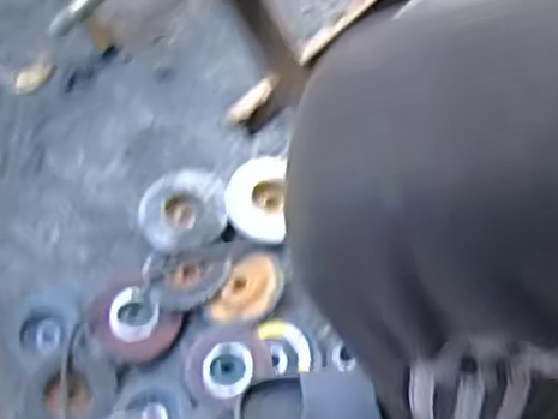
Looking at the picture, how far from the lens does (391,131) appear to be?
247mm

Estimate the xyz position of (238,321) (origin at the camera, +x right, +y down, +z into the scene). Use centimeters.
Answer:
(-4.1, 11.4, 80.5)

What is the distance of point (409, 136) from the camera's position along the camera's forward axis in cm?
24.3

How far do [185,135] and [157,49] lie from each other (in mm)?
120

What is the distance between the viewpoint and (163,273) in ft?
2.758

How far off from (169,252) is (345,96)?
605 mm

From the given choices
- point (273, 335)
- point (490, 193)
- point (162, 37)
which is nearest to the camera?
point (490, 193)

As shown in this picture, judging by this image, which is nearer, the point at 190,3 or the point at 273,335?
the point at 273,335

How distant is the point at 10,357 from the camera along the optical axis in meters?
0.839

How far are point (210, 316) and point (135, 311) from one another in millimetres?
82

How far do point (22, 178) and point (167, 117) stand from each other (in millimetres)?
174

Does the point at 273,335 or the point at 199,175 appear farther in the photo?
the point at 199,175

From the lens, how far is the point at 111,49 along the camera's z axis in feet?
3.248

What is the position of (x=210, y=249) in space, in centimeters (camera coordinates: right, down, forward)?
(-7.1, 4.3, 84.4)

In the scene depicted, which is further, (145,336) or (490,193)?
(145,336)

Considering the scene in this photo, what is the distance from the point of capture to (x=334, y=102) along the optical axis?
0.263m

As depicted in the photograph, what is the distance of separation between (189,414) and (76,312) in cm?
16.3

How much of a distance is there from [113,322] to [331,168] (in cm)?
62.4

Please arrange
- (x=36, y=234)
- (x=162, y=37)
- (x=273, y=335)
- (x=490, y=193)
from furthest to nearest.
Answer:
(x=162, y=37), (x=36, y=234), (x=273, y=335), (x=490, y=193)

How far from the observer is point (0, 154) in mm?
936

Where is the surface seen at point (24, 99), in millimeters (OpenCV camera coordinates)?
(-289, -124, 962)

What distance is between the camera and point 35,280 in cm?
86.5

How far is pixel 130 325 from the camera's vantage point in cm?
82.5
